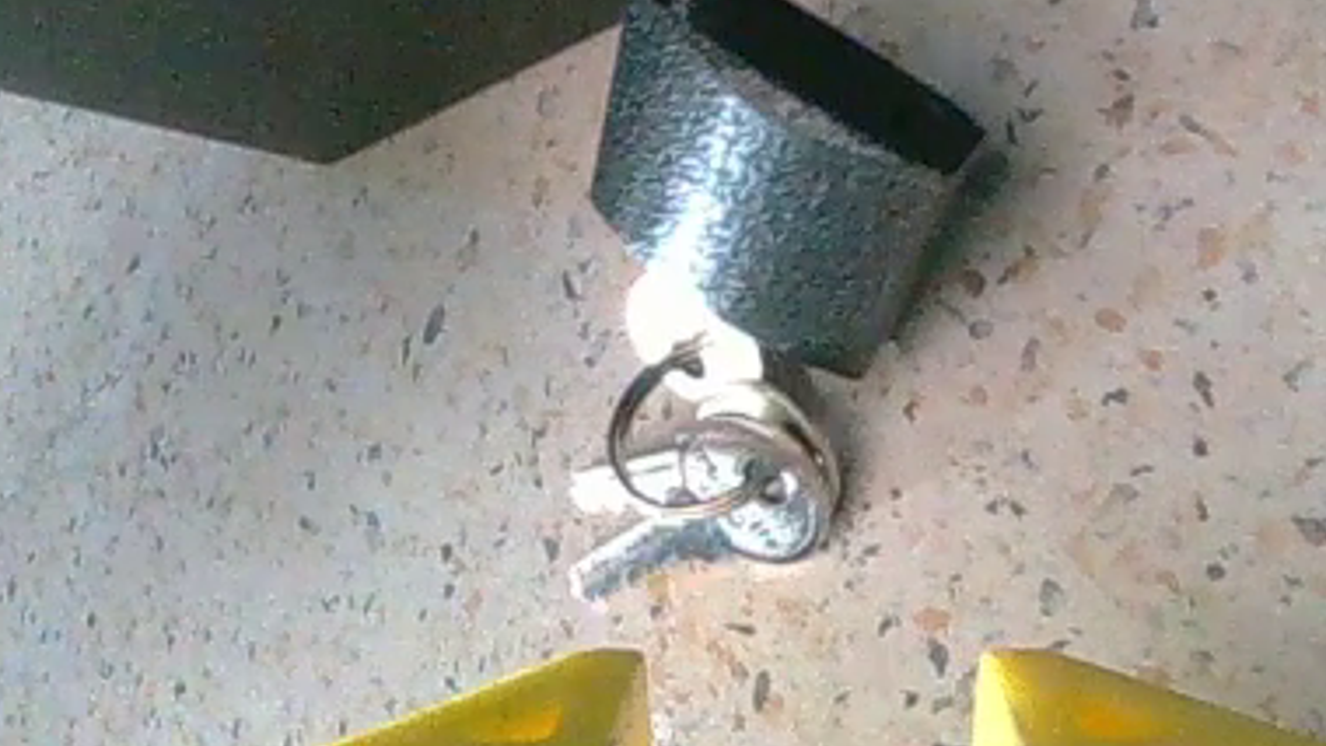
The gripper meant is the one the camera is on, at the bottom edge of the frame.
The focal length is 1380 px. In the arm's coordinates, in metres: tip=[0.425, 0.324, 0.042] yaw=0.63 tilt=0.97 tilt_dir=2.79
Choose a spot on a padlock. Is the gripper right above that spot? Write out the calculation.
Padlock: pixel (767, 197)
Where the gripper would land: (1032, 700)
Error right in the image ≈ -0.007 m
Error up in the image ≈ 0.040 m
Image right, in the arm's axes = (cos(yaw), sin(yaw)) = (cos(0.63), sin(0.63)) = (0.808, 0.589)
Image up, in the arm's axes = (-sin(yaw), cos(yaw)) = (-0.589, 0.808)
Move = error right · image right + error up · image up = -0.007 · (0.808, 0.589) + 0.040 · (-0.589, 0.808) = (-0.029, 0.028) m
New position = tip + move = (0.425, 0.324) + (-0.029, 0.028) = (0.396, 0.352) m
Length of the move = √((-0.029)² + 0.028²) = 0.040 m
Lined up (within 0.02 m)? 0.040 ≥ 0.02, so no
